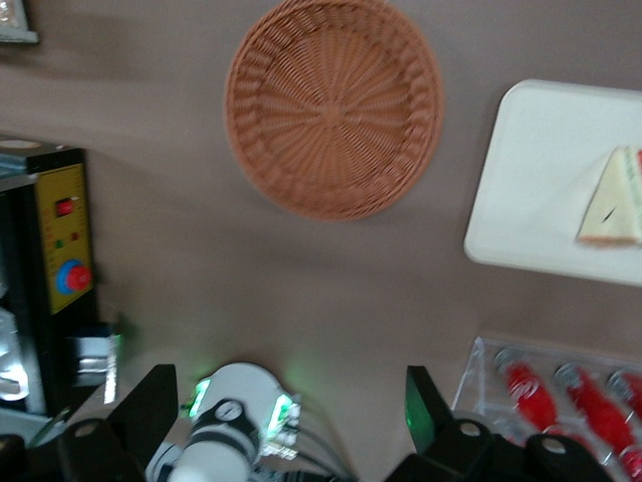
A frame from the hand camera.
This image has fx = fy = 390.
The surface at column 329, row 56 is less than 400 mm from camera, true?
no

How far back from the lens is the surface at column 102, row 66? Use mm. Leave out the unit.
583

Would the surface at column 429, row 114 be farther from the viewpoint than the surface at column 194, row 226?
no

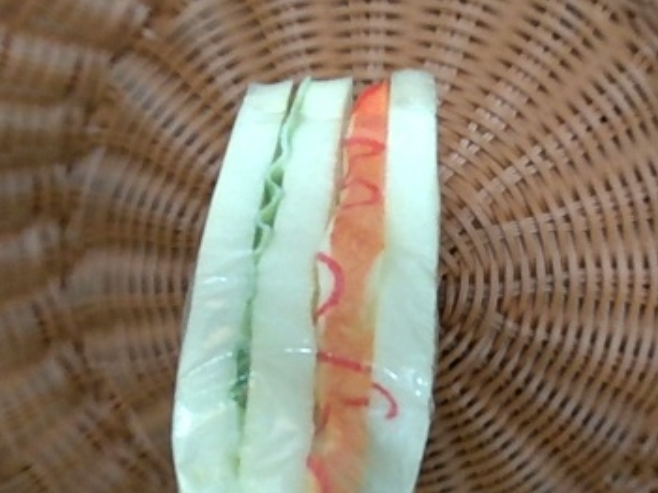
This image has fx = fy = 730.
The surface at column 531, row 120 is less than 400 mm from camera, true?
yes

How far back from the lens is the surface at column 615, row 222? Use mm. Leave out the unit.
223

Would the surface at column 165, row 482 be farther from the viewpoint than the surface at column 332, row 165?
yes

